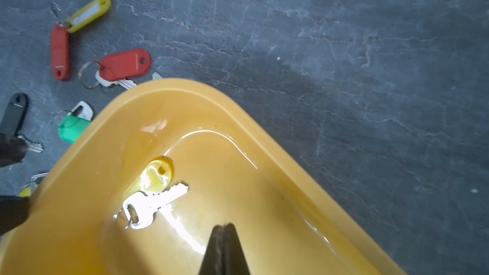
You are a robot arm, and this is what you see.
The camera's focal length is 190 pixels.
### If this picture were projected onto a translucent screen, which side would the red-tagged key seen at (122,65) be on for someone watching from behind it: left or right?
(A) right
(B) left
A

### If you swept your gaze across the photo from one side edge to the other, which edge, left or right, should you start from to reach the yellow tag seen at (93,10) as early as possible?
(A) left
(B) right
A

